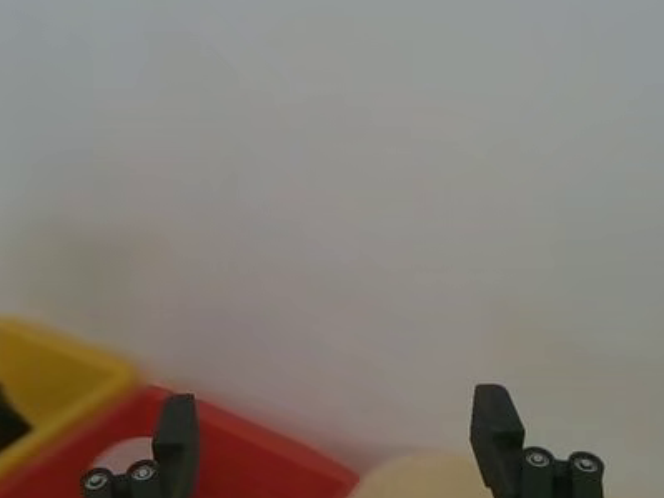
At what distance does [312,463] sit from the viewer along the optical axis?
0.380 m

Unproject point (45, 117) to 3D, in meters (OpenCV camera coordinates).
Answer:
(-0.192, -0.088, 0.433)

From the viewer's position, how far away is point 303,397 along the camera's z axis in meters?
0.412

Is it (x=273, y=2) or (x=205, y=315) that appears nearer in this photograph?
(x=273, y=2)

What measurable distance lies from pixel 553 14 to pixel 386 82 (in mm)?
78

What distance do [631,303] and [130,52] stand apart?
0.299 metres

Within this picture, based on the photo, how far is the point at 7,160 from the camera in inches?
18.54

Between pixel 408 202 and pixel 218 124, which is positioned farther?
pixel 218 124

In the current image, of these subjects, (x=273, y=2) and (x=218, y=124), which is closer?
(x=273, y=2)

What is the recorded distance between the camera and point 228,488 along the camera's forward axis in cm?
42.4

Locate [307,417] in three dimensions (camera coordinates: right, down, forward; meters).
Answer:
(-0.016, 0.108, 0.419)

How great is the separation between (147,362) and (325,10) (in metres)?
0.289

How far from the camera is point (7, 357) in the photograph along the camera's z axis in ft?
1.717

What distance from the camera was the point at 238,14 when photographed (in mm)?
339

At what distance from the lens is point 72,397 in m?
0.496

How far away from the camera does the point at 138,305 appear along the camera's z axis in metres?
0.460

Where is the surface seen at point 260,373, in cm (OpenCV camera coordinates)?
(-4.7, 8.2, 42.4)

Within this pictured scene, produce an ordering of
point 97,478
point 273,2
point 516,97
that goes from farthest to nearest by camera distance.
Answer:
point 273,2, point 516,97, point 97,478

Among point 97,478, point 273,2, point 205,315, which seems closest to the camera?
point 97,478

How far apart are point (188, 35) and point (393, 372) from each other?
8.60 inches

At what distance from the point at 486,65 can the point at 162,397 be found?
0.295 meters

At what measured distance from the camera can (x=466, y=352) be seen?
13.76 inches

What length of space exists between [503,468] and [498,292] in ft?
0.615
